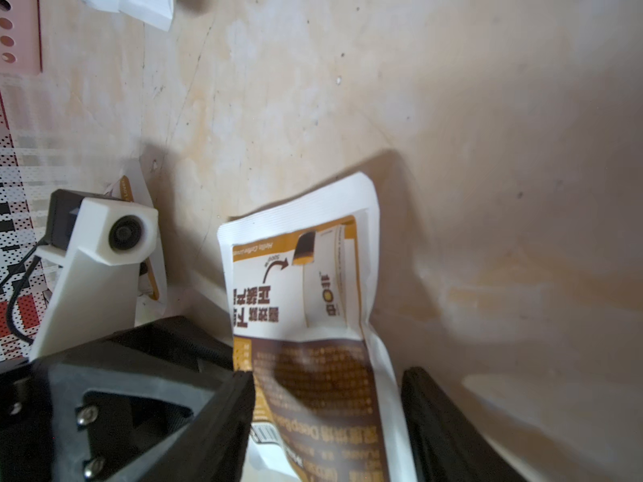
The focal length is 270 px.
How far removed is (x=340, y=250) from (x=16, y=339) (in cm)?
79.6

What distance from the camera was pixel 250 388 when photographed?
0.097 meters

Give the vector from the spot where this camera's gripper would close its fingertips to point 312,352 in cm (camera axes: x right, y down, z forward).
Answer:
(-0.5, -1.2, 0.2)

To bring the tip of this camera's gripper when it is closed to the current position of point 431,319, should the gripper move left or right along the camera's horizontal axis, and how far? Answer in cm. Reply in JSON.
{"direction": "right", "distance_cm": 3.7}

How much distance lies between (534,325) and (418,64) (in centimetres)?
7.8

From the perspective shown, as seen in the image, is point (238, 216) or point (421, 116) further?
point (238, 216)

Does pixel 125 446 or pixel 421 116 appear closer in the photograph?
pixel 421 116

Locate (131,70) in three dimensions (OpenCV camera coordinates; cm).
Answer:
(-12.7, -10.6, 17.9)

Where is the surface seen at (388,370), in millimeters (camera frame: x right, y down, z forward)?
(22, 40, 90)

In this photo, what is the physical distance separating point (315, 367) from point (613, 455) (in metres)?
0.085

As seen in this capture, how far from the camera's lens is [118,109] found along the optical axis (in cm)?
20.3

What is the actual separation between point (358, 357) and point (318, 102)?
0.279ft

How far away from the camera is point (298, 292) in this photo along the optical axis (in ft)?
0.338

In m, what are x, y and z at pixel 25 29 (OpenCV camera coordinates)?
(-0.286, -0.190, 0.260)

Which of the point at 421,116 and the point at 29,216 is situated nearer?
the point at 421,116

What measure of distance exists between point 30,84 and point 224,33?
0.386 m

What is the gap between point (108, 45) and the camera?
19.2cm

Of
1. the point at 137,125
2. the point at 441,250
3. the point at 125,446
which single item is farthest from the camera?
the point at 137,125

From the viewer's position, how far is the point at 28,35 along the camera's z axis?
264 millimetres

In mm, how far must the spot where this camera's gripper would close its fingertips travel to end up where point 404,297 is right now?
42

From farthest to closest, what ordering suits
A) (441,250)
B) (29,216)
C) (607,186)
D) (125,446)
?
(29,216)
(125,446)
(441,250)
(607,186)

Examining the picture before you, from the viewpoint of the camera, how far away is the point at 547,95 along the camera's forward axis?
0.211ft

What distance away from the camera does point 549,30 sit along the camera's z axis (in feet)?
0.202

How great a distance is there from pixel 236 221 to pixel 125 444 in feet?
0.382

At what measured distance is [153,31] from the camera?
15.5 cm

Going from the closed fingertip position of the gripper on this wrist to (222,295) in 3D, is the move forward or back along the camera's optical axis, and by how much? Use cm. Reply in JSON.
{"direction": "forward", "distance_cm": 7.0}

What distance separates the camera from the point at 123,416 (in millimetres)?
137
